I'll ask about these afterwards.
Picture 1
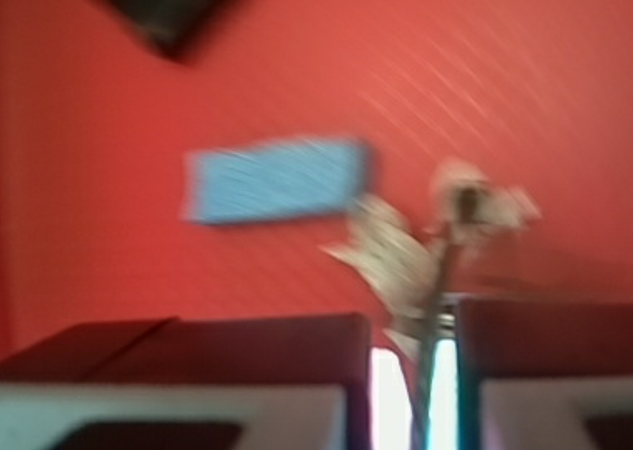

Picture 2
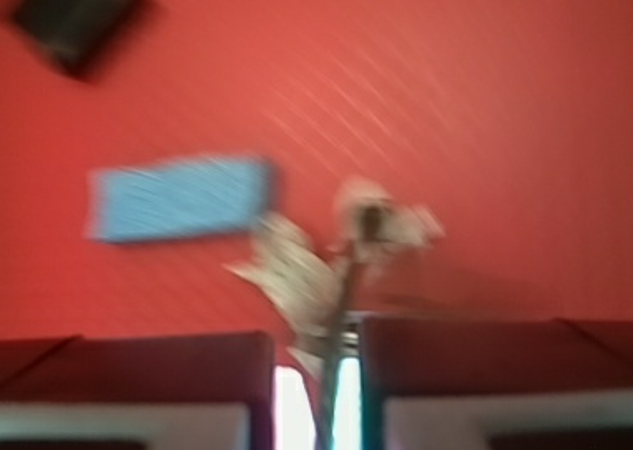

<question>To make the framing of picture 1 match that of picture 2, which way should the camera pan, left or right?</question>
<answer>right</answer>
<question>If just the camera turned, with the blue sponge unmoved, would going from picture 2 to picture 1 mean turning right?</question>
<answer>no</answer>
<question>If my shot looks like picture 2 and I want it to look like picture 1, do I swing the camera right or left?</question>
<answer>left</answer>
